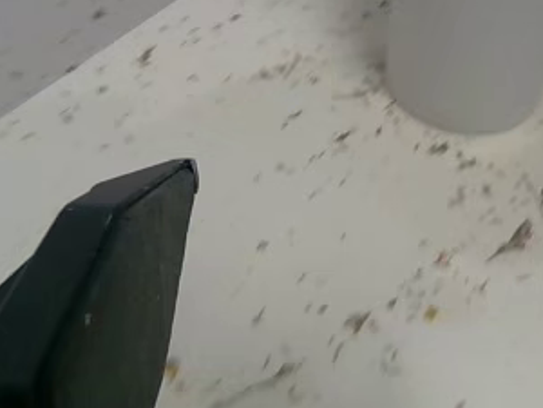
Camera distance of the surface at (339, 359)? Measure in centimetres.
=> 23.7
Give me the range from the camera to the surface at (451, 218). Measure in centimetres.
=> 27.4
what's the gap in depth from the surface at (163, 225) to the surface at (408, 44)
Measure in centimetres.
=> 18.8
